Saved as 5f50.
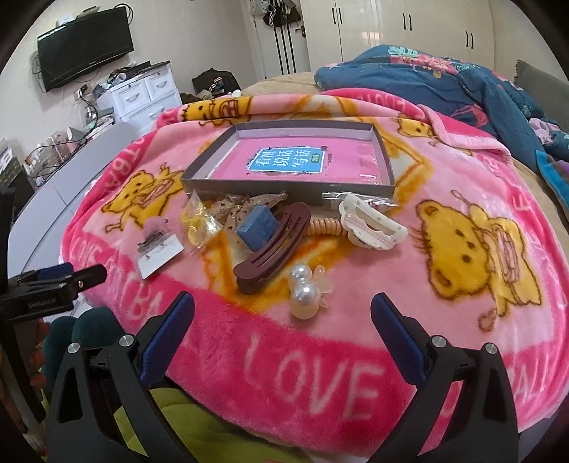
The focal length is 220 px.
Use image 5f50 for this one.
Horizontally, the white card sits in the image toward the left.
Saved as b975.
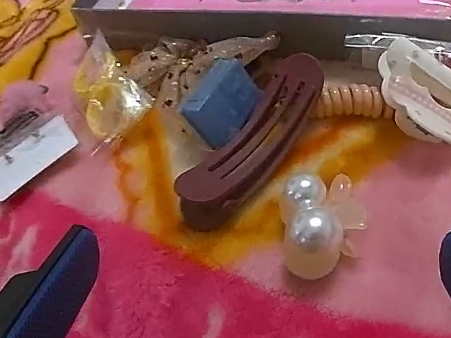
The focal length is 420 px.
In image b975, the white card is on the left.
